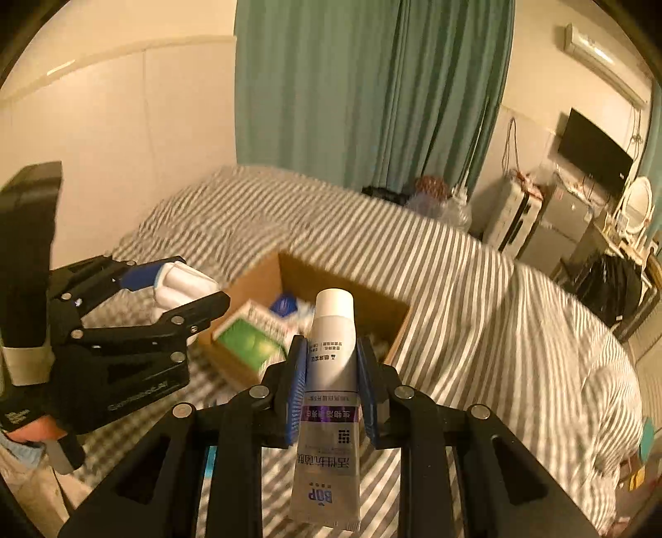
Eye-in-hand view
i need the depth for the spot at pixel 129,142
Answer in centimetres. No need to be exact. Leave out the unit. 44
What is the depth value of the spot at pixel 492,272 (centimetres)? No need to be exact. Leave out the unit. 49
What's the depth to the spot at pixel 334,468 (centimetres)? No need to be exact. Leave out the unit. 7
How far does the camera sit from the spot at pixel 281,476 (centimetres)? No need to be exact. Leave out the unit. 24
I want the one farther from the camera, the spot at pixel 420,326 or the spot at pixel 409,187. spot at pixel 409,187
If I'm looking through this camera, how far away is the spot at pixel 215,217 (centimetres)? No need to be exact. Leave out the unit. 57
